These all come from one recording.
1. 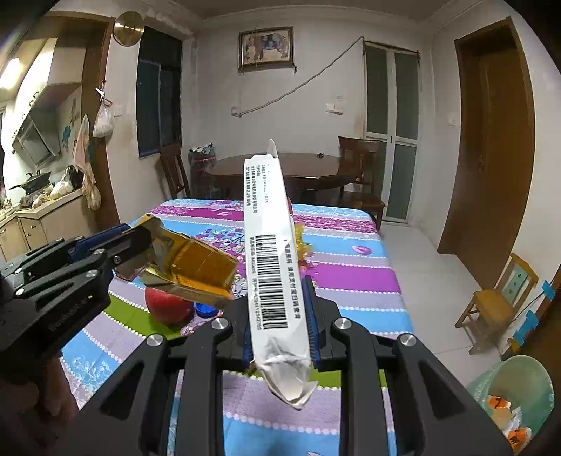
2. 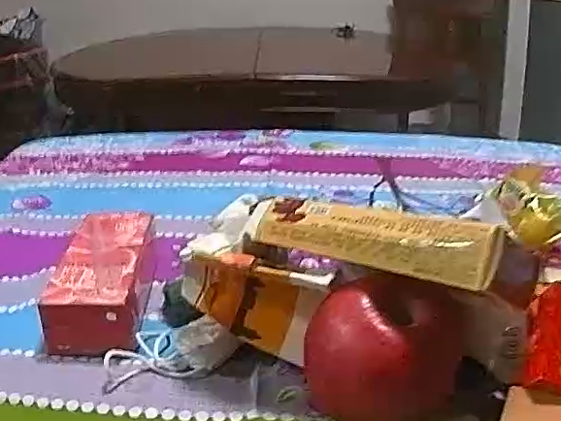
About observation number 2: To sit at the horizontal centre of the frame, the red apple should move left.
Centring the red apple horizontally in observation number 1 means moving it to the right.
